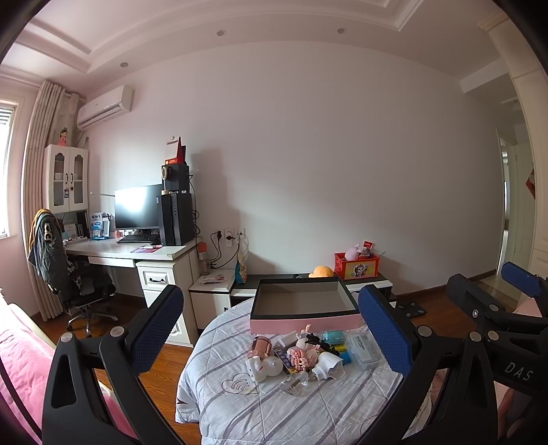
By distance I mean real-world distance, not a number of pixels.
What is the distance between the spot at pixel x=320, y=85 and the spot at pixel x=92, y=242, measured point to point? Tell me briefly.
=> About 2.59m, straight-line.
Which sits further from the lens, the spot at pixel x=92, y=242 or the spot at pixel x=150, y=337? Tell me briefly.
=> The farther one is the spot at pixel x=92, y=242.
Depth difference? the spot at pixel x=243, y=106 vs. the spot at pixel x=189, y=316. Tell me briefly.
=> 0.25m.
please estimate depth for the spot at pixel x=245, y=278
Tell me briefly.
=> Somewhere near 1.59m.
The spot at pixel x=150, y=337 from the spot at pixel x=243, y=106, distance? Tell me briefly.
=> About 1.86m apart.
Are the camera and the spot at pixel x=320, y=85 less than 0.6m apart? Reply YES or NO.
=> NO
